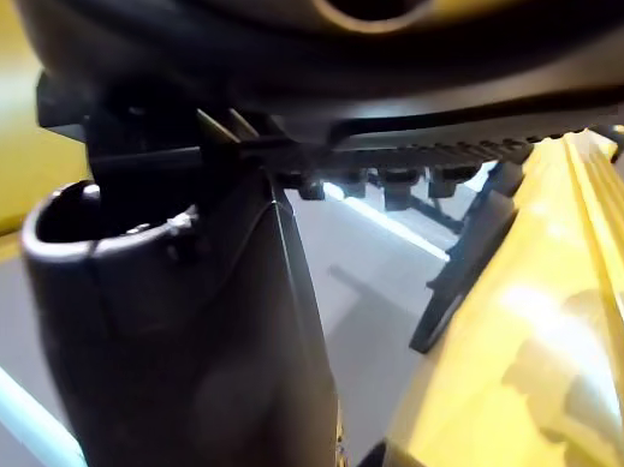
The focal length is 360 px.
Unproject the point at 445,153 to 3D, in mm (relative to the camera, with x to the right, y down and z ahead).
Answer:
(25, -15, 67)

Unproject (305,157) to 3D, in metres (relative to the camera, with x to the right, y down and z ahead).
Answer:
(-0.001, -0.015, 0.072)

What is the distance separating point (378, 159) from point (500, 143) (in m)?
0.023

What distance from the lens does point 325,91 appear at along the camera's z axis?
0.180ft

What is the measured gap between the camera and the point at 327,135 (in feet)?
0.208

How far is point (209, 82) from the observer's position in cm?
5.5

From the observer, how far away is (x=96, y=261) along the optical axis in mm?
44

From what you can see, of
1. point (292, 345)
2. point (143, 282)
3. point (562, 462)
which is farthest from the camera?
point (562, 462)

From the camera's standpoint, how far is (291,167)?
7.3 centimetres

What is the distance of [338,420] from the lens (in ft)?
0.296

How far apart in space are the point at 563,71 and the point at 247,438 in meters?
0.071

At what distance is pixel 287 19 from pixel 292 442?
6.8 cm

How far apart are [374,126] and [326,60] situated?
1.4 cm

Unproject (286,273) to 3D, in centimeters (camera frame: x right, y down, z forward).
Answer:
(-0.5, 0.7, 6.8)

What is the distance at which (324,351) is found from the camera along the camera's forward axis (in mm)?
81

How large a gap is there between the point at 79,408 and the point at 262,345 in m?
0.024

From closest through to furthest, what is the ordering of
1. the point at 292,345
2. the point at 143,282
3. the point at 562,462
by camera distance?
1. the point at 143,282
2. the point at 292,345
3. the point at 562,462

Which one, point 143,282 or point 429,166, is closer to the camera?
point 143,282

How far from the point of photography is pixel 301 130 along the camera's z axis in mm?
63

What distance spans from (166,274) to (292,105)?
0.031 metres

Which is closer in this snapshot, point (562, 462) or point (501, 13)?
point (501, 13)

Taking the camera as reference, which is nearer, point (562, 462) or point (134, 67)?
point (134, 67)

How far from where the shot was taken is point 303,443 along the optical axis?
2.71 inches
